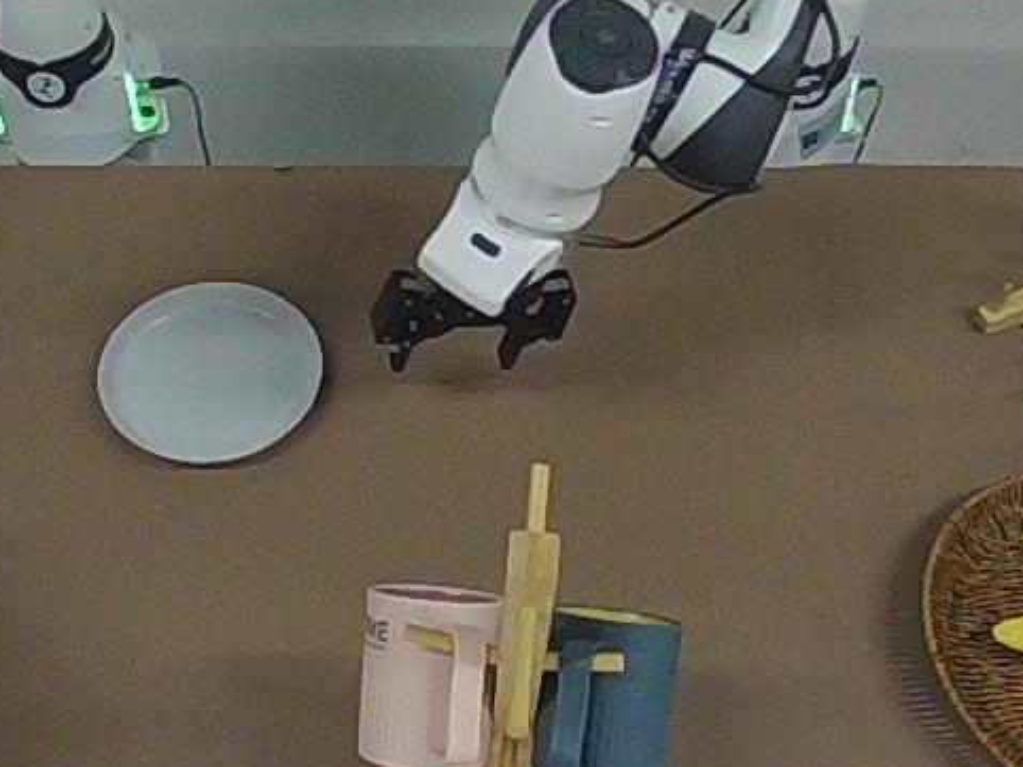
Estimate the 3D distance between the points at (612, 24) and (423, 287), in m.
0.255
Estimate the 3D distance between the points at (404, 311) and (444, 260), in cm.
11.3
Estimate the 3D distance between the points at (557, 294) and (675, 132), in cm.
17.8
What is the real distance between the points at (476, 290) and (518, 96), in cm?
12.8
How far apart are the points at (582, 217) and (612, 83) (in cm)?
11.5
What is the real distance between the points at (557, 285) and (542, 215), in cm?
14.9
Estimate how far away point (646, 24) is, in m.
0.778
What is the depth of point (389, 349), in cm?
100.5
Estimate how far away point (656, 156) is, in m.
0.869
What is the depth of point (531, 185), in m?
0.820
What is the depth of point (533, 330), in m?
1.021
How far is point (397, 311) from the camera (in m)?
0.950
